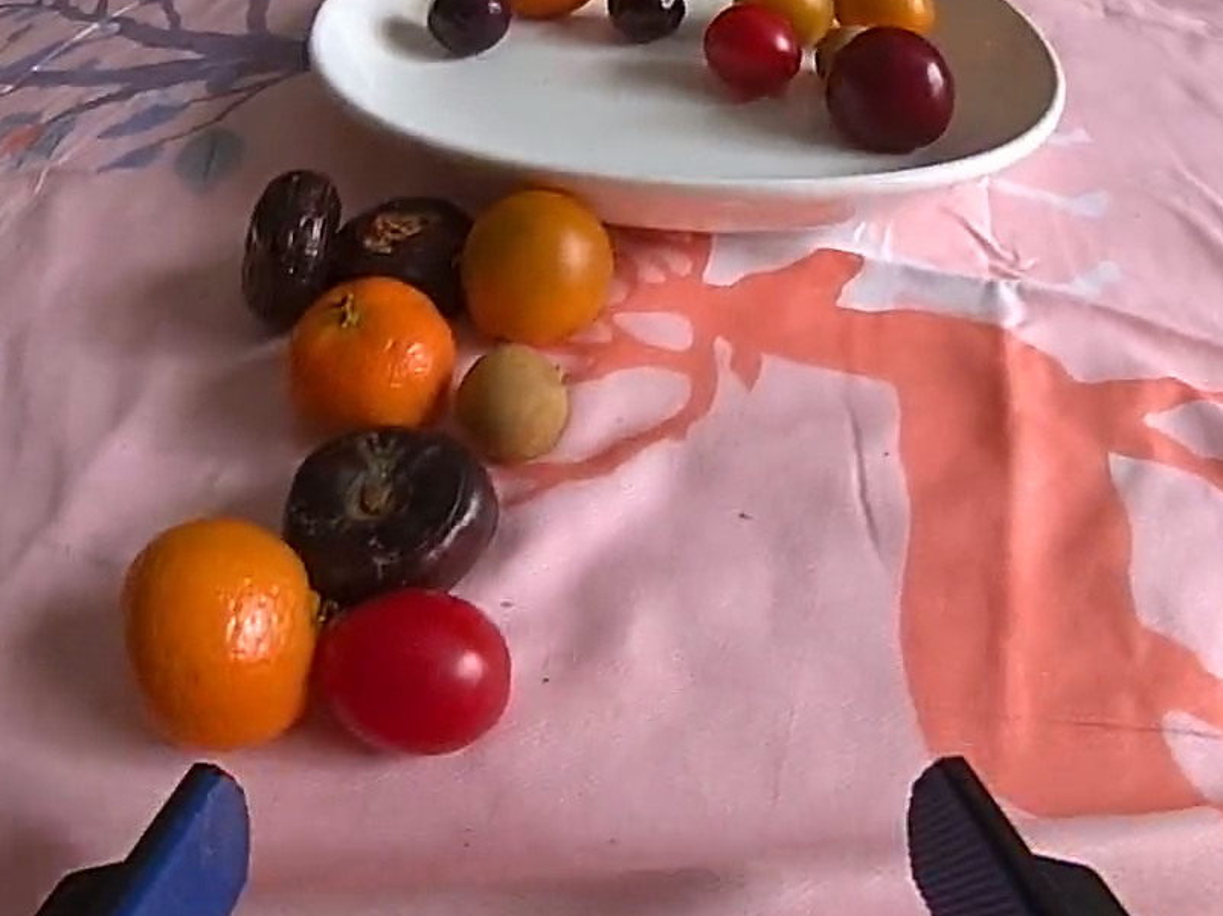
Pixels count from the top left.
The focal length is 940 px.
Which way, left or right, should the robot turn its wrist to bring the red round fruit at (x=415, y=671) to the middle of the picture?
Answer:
Left
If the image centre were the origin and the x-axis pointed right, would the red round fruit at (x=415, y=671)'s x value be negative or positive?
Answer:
Negative
